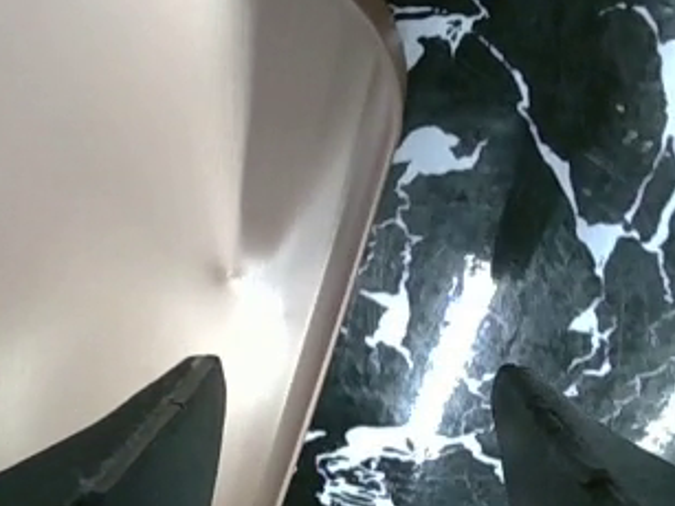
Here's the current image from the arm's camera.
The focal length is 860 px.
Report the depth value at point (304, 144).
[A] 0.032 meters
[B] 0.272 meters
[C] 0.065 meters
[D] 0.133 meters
D
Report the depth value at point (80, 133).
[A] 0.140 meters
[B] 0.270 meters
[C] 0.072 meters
A
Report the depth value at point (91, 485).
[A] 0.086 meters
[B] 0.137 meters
A
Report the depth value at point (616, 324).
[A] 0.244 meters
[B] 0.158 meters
B
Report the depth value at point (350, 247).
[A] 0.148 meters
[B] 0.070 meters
A
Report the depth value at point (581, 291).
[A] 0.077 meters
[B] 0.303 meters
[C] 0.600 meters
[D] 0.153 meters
D
